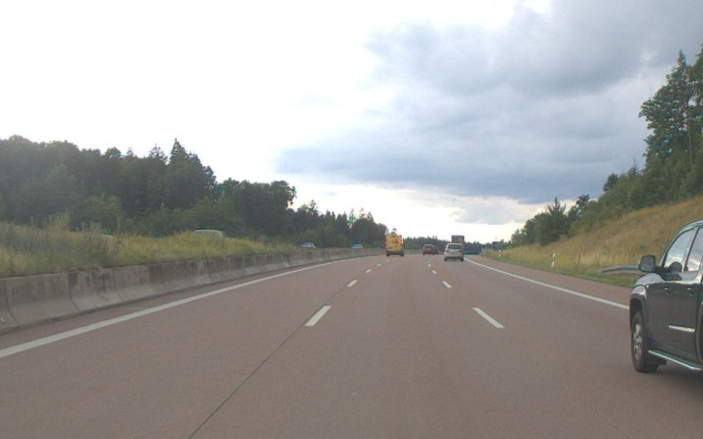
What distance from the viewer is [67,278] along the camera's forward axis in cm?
2151

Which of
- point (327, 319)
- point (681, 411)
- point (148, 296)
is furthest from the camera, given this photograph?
point (148, 296)

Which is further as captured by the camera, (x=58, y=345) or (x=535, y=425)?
(x=58, y=345)

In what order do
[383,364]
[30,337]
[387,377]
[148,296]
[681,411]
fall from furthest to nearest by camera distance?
1. [148,296]
2. [30,337]
3. [383,364]
4. [387,377]
5. [681,411]

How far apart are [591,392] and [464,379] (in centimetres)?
156

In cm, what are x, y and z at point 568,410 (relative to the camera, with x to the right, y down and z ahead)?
(200, 167, 991)

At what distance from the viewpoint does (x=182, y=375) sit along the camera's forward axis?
12379mm

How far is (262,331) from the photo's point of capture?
18.3 metres

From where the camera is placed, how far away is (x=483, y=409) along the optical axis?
1000 centimetres

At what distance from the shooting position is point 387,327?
1927 cm

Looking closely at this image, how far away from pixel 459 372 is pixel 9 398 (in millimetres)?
5035

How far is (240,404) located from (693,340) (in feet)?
15.3

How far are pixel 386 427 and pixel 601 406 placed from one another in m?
2.41

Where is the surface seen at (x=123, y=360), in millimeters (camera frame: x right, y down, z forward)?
(-2866, 1690, 13858)

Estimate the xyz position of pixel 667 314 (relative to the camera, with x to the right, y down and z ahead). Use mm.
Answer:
(3600, 1028, 12249)

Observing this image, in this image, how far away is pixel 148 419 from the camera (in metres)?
9.33

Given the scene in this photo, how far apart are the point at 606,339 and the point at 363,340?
3.93 m

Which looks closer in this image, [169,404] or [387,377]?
[169,404]

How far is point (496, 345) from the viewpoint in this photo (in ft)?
53.1

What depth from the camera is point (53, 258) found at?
21.9 m

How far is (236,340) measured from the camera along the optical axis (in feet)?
55.2

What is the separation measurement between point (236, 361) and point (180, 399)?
3.32 meters

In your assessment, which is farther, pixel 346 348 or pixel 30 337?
pixel 30 337
